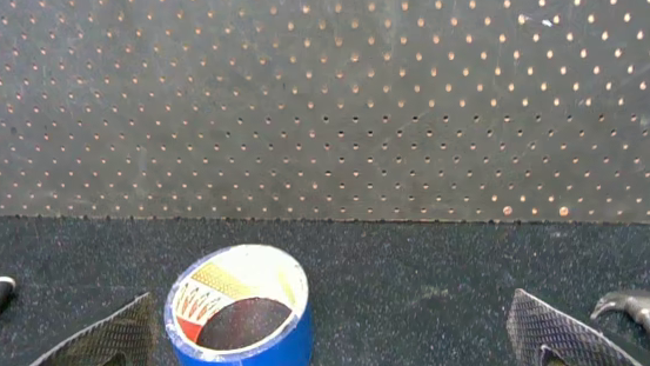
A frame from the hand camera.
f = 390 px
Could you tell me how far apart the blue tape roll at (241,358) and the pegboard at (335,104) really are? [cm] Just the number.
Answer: 21
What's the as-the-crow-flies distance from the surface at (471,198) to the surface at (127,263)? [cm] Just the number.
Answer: 32
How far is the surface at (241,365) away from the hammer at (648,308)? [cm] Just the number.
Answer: 27
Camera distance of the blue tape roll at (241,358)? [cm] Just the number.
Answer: 20
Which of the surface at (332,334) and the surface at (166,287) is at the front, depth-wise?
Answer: surface at (332,334)
